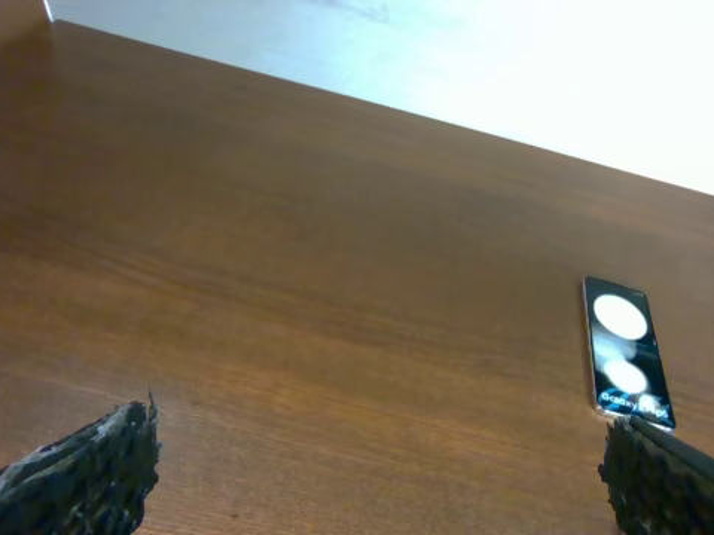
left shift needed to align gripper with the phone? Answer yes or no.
No

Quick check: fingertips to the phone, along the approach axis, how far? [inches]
~10.7 inches

